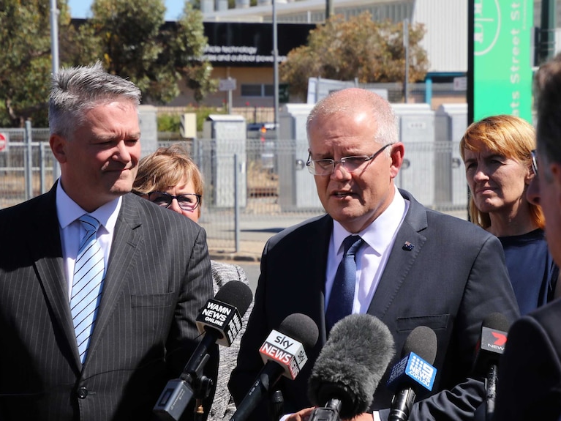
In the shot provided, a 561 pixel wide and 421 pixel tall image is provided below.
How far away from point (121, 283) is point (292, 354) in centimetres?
107

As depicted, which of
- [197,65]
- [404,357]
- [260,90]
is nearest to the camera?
[404,357]

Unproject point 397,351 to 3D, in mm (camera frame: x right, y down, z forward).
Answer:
(425, 513, 3063)

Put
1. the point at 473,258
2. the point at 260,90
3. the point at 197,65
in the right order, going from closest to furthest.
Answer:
1. the point at 473,258
2. the point at 197,65
3. the point at 260,90

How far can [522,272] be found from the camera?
4013mm

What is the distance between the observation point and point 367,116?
3269 millimetres

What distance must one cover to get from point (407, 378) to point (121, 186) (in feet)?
4.86

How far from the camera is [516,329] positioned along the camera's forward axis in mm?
1671

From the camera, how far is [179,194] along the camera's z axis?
15.4 ft

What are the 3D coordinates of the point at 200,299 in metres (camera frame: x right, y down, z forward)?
(-0.32, 0.36, 3.37)

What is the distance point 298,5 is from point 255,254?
210ft

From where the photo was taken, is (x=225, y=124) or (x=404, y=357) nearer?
(x=404, y=357)

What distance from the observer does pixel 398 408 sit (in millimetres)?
2250

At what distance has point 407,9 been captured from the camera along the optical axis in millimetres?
65111

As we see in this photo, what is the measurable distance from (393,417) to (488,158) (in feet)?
7.82

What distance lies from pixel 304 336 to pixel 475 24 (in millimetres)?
8856

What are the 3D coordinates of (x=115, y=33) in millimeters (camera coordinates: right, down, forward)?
(-6526, -6987, 33181)

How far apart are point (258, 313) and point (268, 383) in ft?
3.50

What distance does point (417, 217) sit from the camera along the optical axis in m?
3.30

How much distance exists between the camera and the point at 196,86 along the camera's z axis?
36775 mm

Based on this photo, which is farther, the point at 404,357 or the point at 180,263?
the point at 180,263

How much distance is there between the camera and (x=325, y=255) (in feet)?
10.9
